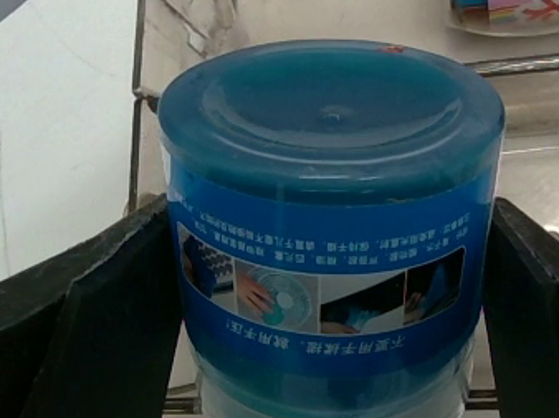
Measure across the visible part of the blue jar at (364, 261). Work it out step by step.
Actual span ≈ 5.5 cm
Edge pixels: (176, 261), (483, 261)
Span in the image = 483 − 176 = 307 px
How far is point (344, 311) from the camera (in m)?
0.10
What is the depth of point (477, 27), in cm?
21.3
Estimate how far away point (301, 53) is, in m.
0.14
